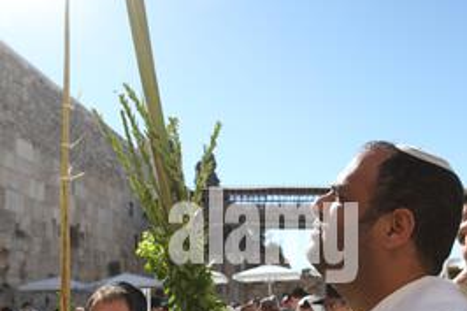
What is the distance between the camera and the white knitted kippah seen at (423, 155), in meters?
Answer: Close to 1.469 m.
